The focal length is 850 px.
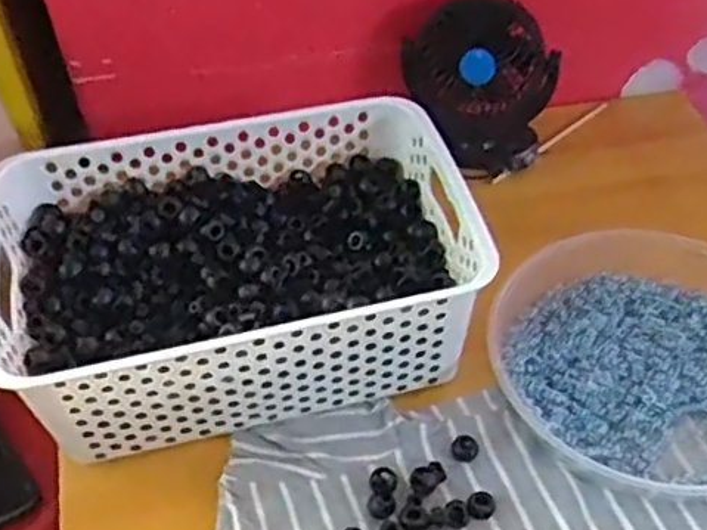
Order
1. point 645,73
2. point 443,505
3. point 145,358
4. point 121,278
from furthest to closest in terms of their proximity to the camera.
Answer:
point 645,73, point 121,278, point 443,505, point 145,358

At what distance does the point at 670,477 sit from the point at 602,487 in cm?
4.7

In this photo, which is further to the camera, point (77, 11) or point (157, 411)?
point (77, 11)

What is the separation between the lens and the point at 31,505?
0.630 m

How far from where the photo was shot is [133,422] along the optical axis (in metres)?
0.530

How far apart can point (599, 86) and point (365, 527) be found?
0.713 metres

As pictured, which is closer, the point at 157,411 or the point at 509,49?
the point at 157,411

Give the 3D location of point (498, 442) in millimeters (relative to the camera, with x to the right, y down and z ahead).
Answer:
(97, 119, 560)

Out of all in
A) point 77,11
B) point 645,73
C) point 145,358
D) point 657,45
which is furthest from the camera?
point 657,45

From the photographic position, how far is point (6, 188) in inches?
23.38

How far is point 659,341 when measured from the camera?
604 mm

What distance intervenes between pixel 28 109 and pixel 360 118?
0.982 feet

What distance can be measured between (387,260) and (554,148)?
251 millimetres

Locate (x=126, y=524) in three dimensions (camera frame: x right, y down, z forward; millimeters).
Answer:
(-144, 165, 532)

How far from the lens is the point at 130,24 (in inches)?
27.89

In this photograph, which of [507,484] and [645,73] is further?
[645,73]

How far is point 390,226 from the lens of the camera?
2.088 ft

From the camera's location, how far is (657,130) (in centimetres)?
80.5

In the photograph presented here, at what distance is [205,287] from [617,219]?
39.0 cm

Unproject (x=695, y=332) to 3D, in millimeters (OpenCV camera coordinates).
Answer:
(252, 50, 614)

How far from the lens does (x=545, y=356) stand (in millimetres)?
590

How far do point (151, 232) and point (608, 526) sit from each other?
1.198ft

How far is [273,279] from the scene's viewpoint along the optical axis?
575 millimetres
